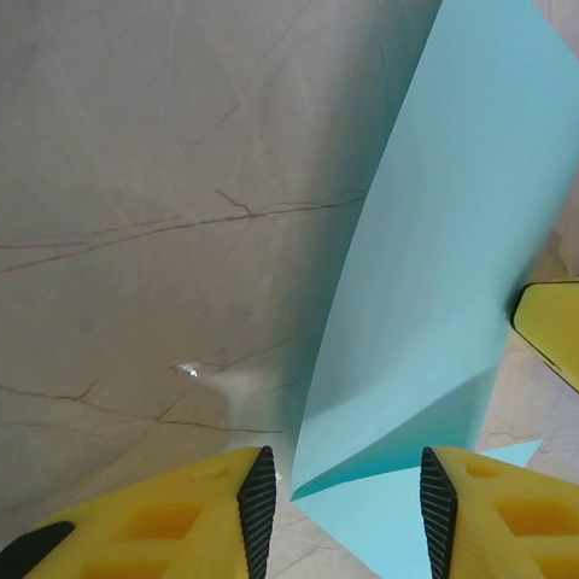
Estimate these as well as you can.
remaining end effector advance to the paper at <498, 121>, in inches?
2.0 in
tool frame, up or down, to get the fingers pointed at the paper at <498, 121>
up
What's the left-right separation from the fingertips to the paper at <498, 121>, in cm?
3.7 cm right
